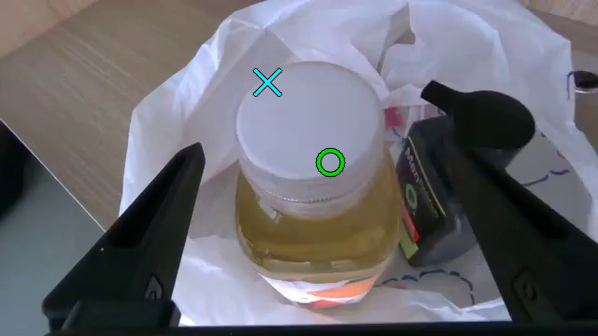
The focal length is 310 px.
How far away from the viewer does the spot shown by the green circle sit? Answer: 83 mm
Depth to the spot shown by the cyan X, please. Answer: 97 mm
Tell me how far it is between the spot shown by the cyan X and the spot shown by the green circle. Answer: 34 mm
